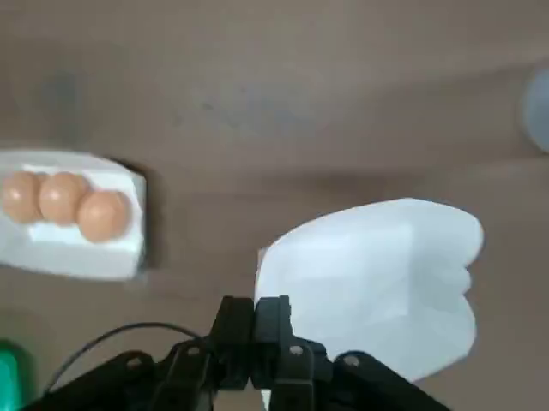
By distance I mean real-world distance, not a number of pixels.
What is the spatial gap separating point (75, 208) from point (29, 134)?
101 millimetres

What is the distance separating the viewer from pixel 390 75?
0.301 meters

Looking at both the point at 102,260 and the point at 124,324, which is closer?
the point at 102,260

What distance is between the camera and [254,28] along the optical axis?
0.305 metres

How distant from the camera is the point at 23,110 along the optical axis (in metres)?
0.346

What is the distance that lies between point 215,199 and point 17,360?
343 mm

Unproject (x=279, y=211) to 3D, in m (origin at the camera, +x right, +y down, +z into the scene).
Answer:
(0.002, 0.002, 0.339)

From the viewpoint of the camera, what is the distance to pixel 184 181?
13.53 inches

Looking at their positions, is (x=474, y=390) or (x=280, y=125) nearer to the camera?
(x=280, y=125)

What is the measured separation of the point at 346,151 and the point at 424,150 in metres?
0.073

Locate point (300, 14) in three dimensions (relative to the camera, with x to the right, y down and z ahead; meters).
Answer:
(0.021, -0.177, 0.298)

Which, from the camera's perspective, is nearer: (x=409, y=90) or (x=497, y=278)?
(x=409, y=90)

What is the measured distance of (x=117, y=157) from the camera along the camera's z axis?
34.6 centimetres

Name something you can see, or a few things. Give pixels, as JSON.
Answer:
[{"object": "white snack box", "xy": [386, 273]}]

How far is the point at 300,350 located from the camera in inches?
4.03

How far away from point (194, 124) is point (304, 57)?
0.407 feet

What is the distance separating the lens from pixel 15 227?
36.1 centimetres

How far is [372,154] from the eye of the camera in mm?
318
